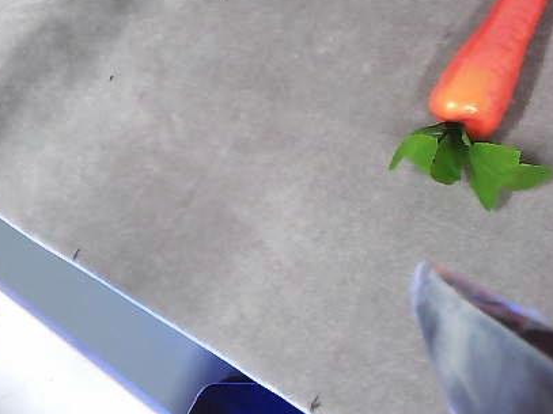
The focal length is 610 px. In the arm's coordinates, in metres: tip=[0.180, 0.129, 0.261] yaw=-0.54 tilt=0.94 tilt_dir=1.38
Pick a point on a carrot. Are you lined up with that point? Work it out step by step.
Carrot: pixel (489, 63)
Where the gripper would land if lowered vertically: (399, 412)
Gap right in the image ≈ 0.084 m
Gap up in the image ≈ 0.180 m
Image right, in the arm's axes = (cos(yaw), sin(yaw)) = (cos(-0.54), sin(-0.54)) = (0.858, -0.514)
Image up, in the arm's axes = (-sin(yaw), cos(yaw)) = (0.514, 0.858)
Move = gap right × image right + gap up × image up = 0.084 × (0.858, -0.514) + 0.180 × (0.514, 0.858) = (0.165, 0.111) m
Target = tip + move = (0.180, 0.129) + (0.165, 0.111) = (0.345, 0.240) m
Length of the move = √(0.165² + 0.111²) = 0.199 m
Lined up (within 0.02 m)? 0.199 ≥ 0.02, so no
